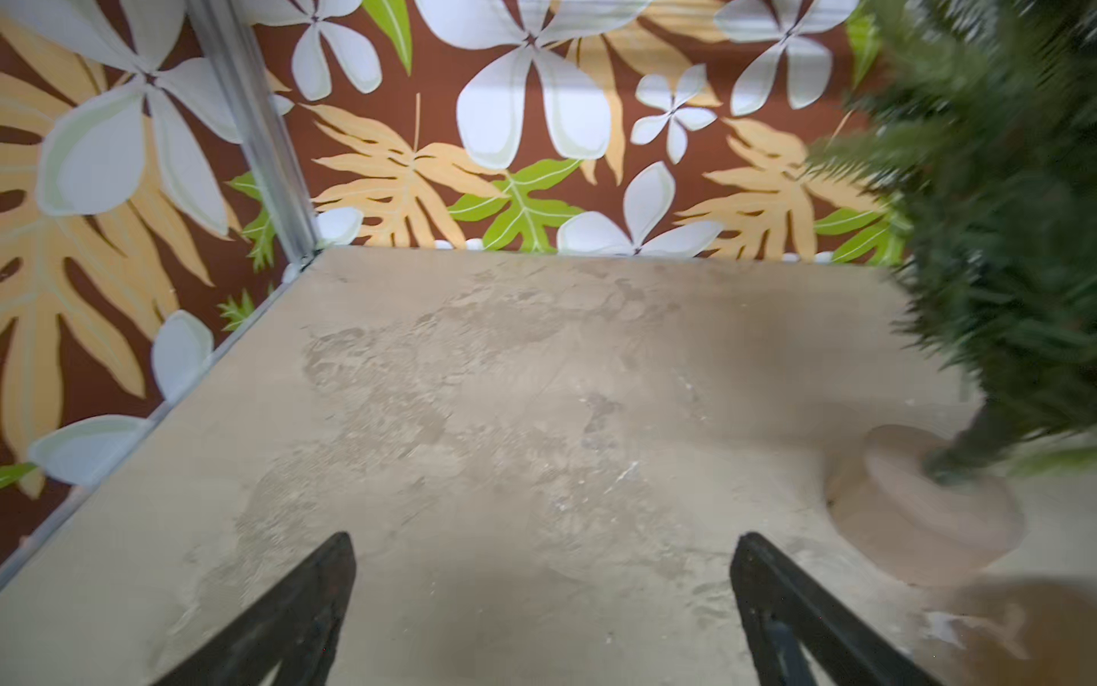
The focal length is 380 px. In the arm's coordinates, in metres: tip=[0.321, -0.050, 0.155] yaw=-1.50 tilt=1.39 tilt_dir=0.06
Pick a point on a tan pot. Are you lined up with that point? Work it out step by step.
Tan pot: at (931, 532)
Going straight down, the gripper lands: below the picture
Offset right in the picture ~ 0.210 m
Offset up in the picture ~ 0.058 m
Picture right, in the arm's axes = (cos(yaw), sin(yaw)) = (cos(-1.50), sin(-1.50)) = (0.071, -0.997)
Picture up, in the arm's axes = (-sin(yaw), cos(yaw)) = (0.997, 0.071)
Move = offset right * picture right + offset up * picture up = 0.210 * (0.071, -0.997) + 0.058 * (0.997, 0.071) = (0.073, -0.205) m
Target = tip + move = (0.321, -0.050) + (0.073, -0.205) = (0.394, -0.255) m
Distance to move = sqrt(0.073**2 + (-0.205)**2) = 0.218 m
Lined up (within 0.02 m)? 0.218 >= 0.02, so no
